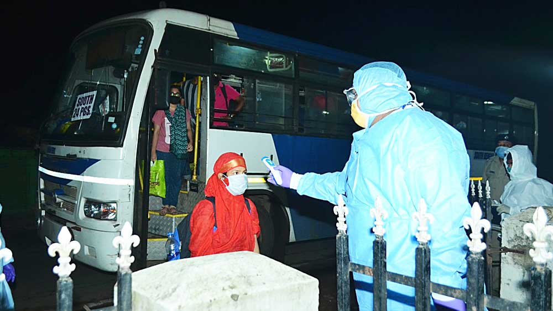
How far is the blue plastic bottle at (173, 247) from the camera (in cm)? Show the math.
Edge pixels: (172, 231), (174, 260)
Real size: about 26.3 cm
Apparent size = sqrt((174 - 172)^2 + (260 - 231)^2) = 29 px
Focal length: about 430 px
Distance = focal length * real size / apparent size = 430 * 26.3 / 29 = 390.0 cm
